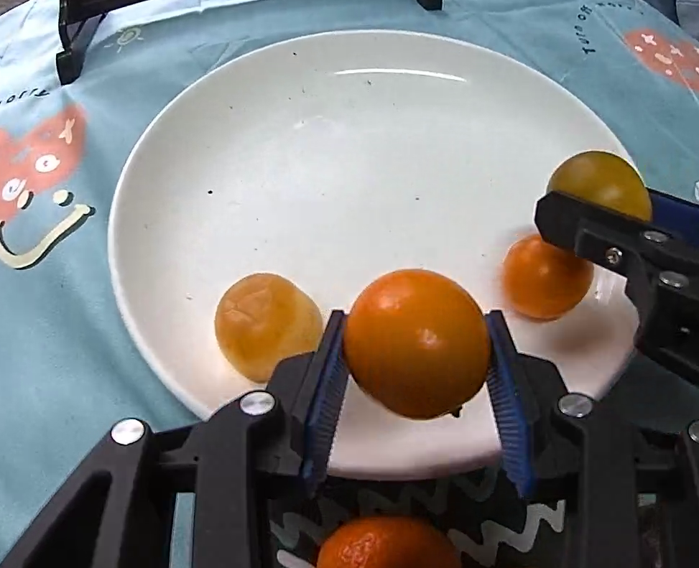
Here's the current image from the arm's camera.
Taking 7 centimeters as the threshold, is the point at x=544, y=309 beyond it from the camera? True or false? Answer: True
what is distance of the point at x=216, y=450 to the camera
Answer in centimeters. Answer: 7.2 centimeters
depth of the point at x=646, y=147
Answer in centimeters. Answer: 22.9 centimeters
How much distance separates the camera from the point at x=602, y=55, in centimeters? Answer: 28.4 centimeters
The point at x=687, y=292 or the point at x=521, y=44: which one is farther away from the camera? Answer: The point at x=521, y=44
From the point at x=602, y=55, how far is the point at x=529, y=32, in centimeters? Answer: 6.7 centimeters
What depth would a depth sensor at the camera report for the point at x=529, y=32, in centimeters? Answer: 30.6 centimeters
